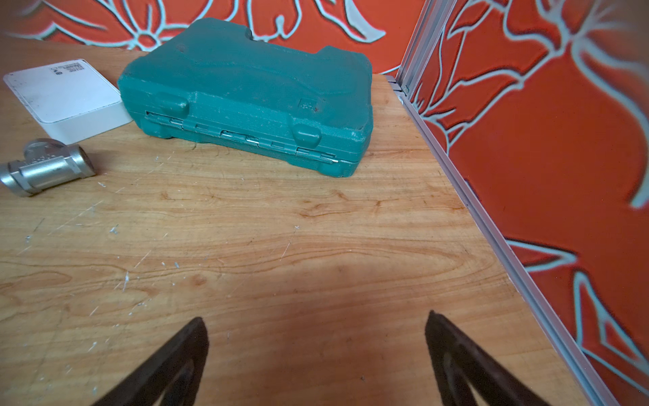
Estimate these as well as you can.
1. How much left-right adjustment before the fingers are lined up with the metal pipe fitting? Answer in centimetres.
left by 20.6 centimeters
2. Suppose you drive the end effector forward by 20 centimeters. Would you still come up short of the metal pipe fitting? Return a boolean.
false
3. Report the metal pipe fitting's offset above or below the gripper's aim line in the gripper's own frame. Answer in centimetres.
up by 3.1 centimeters
